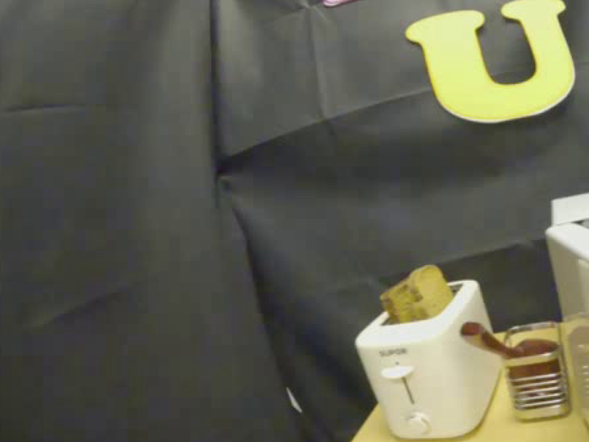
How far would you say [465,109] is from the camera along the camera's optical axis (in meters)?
0.80

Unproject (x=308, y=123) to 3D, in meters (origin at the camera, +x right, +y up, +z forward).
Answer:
(0.018, 0.245, 0.938)

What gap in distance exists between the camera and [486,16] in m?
0.79

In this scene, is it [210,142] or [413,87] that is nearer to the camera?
[413,87]

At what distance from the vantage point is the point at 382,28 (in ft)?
2.94

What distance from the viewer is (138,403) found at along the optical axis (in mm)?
691

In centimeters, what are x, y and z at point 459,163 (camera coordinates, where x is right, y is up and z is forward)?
(32.3, 13.9, 79.6)

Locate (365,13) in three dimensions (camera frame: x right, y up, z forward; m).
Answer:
(0.109, 0.580, 0.924)

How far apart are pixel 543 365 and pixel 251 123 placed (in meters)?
0.85

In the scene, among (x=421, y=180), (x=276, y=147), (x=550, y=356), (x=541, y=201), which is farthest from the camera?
(x=276, y=147)

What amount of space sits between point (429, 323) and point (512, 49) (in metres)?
0.70

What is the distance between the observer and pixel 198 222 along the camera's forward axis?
0.91 metres

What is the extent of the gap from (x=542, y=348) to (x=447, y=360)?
124 millimetres

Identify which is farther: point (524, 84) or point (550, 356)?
point (524, 84)

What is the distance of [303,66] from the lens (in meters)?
0.97

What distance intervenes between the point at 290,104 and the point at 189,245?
0.41 metres

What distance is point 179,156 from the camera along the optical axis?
3.018ft

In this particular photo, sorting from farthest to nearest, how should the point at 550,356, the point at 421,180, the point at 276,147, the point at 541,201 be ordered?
the point at 276,147 → the point at 421,180 → the point at 541,201 → the point at 550,356

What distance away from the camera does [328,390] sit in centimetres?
96.7

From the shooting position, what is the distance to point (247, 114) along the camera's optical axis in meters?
1.01

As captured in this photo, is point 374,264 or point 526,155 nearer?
point 526,155

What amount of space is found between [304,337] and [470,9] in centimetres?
94.7

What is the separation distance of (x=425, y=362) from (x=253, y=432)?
1.794 ft
